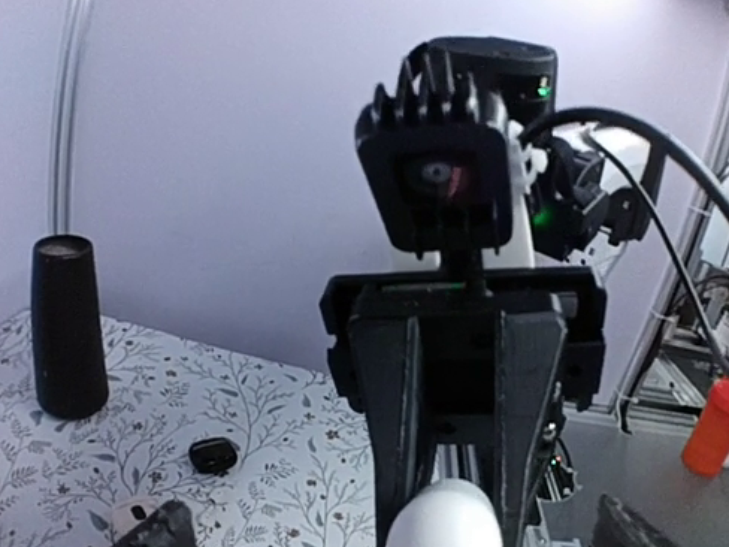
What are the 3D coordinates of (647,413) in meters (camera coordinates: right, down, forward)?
(0.520, 0.259, 0.816)

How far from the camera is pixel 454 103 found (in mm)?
108

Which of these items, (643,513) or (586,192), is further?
(643,513)

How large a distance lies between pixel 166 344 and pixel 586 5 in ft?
2.642

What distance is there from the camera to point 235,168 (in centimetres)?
74.0

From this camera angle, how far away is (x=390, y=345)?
0.151 meters

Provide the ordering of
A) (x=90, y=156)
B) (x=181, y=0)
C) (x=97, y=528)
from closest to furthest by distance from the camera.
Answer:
(x=97, y=528) → (x=181, y=0) → (x=90, y=156)

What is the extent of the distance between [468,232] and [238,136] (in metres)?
0.655

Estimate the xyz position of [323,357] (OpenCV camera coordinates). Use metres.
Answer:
(-0.068, 0.138, 0.824)

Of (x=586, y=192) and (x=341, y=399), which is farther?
(x=341, y=399)

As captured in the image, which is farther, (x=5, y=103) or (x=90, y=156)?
(x=90, y=156)

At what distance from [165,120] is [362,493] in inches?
23.74

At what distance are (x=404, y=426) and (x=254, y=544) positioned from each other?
404 millimetres

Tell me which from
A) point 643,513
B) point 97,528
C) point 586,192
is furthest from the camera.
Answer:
point 643,513

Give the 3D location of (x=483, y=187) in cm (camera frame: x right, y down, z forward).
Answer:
(3.0, -2.2, 12.5)

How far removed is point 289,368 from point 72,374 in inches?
13.32

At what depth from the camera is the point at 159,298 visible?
32.51 inches

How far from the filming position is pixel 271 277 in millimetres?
790

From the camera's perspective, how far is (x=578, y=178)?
262 mm

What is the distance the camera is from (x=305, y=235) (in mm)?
762

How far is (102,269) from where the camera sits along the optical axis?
821 mm

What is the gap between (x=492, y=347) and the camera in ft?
0.518

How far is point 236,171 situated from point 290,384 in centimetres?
32.7
